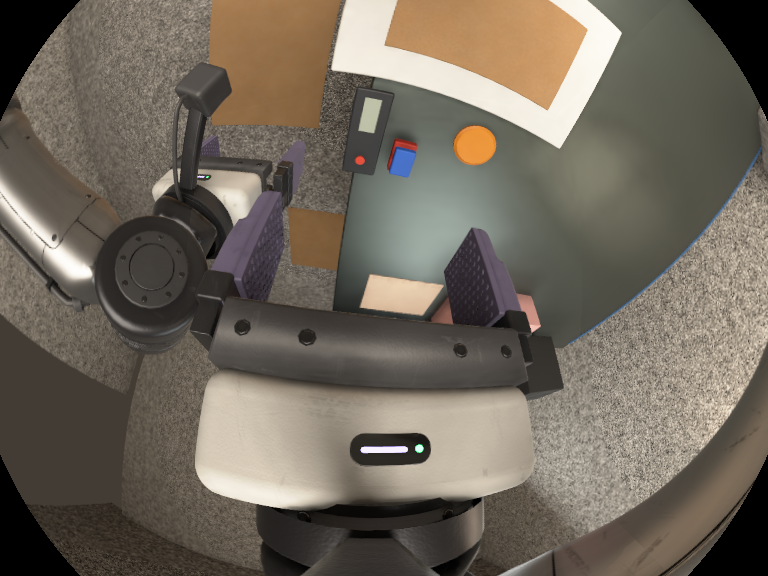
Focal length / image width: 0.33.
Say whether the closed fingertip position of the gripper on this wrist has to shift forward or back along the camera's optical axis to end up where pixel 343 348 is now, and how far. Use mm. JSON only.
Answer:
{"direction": "back", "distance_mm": 66}

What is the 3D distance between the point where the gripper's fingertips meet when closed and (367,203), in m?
0.399

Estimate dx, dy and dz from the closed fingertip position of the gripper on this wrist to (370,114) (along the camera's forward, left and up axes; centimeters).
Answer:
(20.3, 1.6, 24.5)

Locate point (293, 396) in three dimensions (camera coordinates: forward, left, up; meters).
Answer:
(0.052, 0.021, -0.025)

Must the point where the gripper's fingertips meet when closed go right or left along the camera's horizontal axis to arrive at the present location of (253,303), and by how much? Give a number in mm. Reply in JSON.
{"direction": "left", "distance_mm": 30}

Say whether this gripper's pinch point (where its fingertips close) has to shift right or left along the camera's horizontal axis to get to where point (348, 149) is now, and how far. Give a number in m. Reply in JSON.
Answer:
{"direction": "left", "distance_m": 0.055}

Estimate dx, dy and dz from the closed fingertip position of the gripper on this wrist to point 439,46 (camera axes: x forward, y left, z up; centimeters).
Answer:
(10.9, -8.5, 31.9)

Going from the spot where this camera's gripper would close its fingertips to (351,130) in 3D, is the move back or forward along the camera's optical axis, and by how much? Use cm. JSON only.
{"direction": "forward", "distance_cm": 22.7}

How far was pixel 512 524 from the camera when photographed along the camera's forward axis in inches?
47.15

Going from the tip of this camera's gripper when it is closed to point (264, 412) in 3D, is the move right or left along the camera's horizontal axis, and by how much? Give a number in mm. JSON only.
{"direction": "left", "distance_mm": 21}

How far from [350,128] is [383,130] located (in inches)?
2.13

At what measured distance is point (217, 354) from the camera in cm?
5.2

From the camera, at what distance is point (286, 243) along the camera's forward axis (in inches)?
65.93

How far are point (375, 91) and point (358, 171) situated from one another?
0.152 metres

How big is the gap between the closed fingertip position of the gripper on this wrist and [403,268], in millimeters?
544

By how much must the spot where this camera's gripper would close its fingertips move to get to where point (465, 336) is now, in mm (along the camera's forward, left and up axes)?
(-55, -30, -42)

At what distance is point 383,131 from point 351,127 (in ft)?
0.173

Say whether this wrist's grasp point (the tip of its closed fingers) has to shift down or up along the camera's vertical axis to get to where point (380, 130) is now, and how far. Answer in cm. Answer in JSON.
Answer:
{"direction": "up", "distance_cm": 22.9}

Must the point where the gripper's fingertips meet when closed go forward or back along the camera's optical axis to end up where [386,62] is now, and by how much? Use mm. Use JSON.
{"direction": "forward", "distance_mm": 137}

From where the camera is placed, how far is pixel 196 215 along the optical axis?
12.5cm
